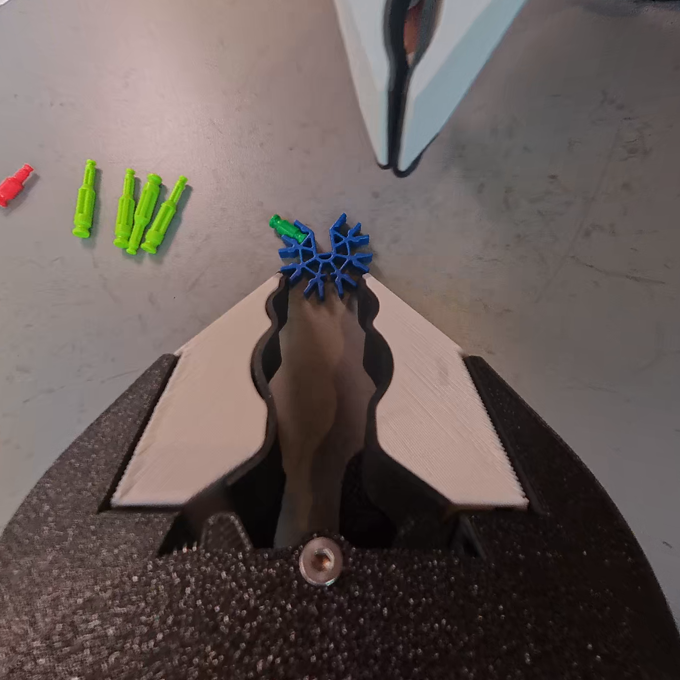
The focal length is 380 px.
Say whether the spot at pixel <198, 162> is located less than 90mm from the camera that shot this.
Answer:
Nope
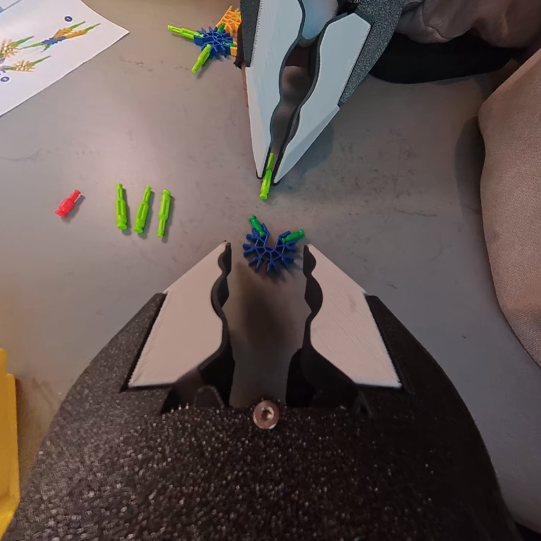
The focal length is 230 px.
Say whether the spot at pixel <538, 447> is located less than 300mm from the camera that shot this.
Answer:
Yep
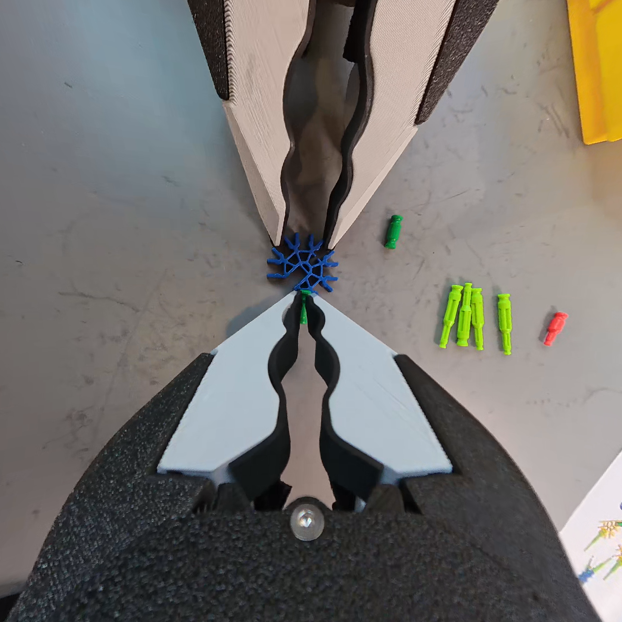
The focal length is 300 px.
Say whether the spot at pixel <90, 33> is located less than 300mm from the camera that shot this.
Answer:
Yep
